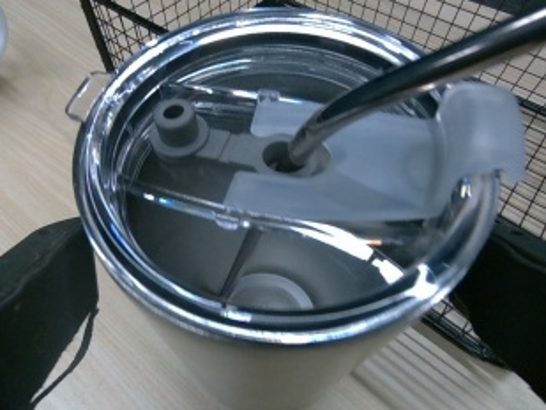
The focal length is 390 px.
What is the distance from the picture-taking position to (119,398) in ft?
0.65

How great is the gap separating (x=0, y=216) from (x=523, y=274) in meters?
0.30

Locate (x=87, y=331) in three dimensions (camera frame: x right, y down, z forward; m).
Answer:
(-0.107, 0.073, 0.212)

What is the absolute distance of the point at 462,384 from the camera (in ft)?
0.69

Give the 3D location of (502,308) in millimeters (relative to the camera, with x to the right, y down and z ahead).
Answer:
(44, 20, 79)

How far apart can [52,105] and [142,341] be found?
0.22m

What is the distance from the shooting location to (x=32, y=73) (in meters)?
0.33

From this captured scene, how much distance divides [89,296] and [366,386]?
17.3 cm

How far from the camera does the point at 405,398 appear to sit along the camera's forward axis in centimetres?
20.5

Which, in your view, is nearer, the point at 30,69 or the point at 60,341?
the point at 60,341

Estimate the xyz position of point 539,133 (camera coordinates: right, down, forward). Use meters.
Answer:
(0.200, -0.054, 0.307)

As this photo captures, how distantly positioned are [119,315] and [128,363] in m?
0.03

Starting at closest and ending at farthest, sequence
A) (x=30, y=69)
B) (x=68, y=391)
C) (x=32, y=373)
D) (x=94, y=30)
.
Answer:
1. (x=32, y=373)
2. (x=68, y=391)
3. (x=94, y=30)
4. (x=30, y=69)

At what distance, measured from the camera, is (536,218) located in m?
0.26

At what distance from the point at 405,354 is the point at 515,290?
158mm

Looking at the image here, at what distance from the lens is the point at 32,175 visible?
0.27 meters

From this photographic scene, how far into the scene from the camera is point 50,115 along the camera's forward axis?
0.30 metres

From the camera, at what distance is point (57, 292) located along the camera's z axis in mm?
68

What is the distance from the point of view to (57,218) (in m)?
0.25

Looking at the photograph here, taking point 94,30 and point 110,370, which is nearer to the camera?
point 110,370

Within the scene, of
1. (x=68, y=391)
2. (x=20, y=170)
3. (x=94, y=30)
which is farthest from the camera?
(x=20, y=170)

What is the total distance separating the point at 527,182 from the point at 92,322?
30.1 centimetres

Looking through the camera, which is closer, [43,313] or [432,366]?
[43,313]
